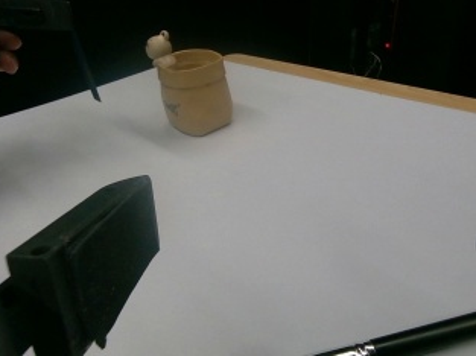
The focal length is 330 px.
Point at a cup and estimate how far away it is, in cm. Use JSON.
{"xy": [193, 95], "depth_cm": 34.2}
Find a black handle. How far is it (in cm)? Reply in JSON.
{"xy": [429, 333], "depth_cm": 15.9}
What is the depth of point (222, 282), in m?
0.207
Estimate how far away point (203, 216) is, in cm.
25.9
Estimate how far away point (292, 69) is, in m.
0.590
